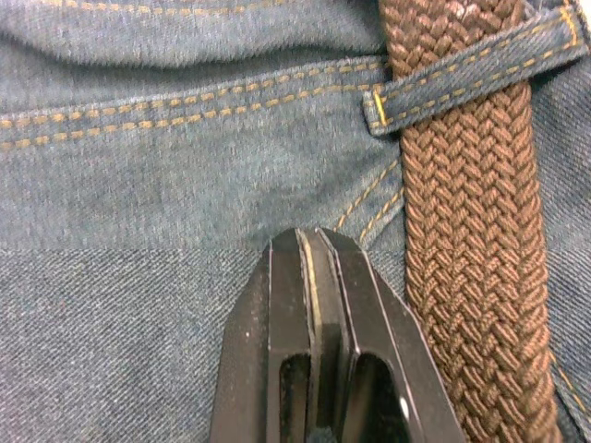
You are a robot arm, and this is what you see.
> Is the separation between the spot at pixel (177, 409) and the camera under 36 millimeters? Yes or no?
No
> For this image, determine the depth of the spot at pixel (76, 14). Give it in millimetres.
87
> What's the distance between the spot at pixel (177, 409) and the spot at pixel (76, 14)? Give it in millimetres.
97
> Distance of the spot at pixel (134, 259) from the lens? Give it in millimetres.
91
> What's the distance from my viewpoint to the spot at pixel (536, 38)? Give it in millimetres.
84
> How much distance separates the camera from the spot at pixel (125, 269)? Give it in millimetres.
90
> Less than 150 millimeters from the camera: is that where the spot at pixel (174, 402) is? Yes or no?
Yes
